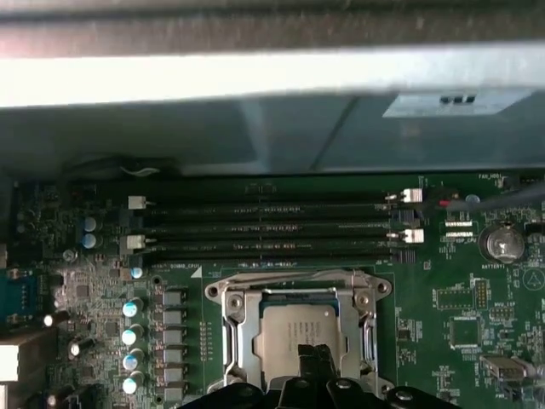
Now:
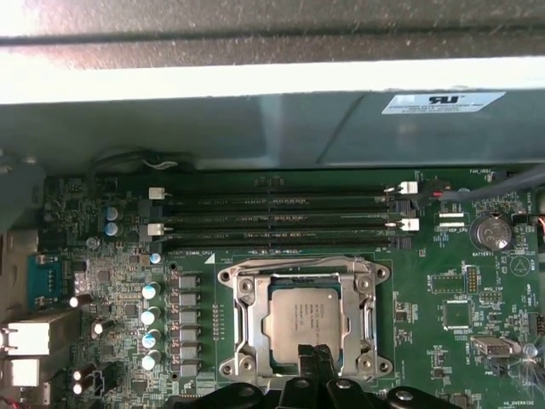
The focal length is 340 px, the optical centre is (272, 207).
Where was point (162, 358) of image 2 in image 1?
[145, 380]
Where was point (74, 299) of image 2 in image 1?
[49, 317]
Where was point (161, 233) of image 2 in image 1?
[142, 245]
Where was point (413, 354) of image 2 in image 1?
[417, 375]
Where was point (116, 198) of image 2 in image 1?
[95, 206]
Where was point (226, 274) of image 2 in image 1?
[213, 289]
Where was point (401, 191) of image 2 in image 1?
[404, 199]
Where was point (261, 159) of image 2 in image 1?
[250, 165]
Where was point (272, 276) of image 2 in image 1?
[263, 291]
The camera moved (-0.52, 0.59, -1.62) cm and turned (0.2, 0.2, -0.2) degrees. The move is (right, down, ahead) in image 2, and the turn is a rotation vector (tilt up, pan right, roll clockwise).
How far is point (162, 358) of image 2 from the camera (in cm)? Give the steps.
Same point in image 1: (145, 380)
Lens distortion: small
Corrected for the turn = (145, 380) rotated by (-0.2, -0.2, 0.2) degrees = (143, 381)
Disparity in y = 381 - 358 = 23 px
Pixels from centre = 381 - 207 = 174 px
Depth = (focal length × move down - pixels from centre × move ahead) / disparity = (340 × 0.59 - 174 × (-1.62)) / 23 = (200.6 - (-281.88)) / 23 = 482.48 / 23 = 21.0 cm
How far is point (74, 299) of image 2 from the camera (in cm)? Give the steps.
Same point in image 1: (49, 317)
Lens distortion: small
Corrected for the turn = (49, 317) rotated by (-0.2, -0.2, 0.2) degrees = (47, 318)
Disparity in x = 47 - 74 = -27 px
Pixels from centre = 47 - 272 = -225 px
Depth = (focal length × move right - pixels from centre × move ahead) / disparity = (340 × (-0.52) - (-225) × (-1.62)) / (-27) = (-176.8 - 364.5) / (-27) = -541.3 / (-27) = 20.0 cm
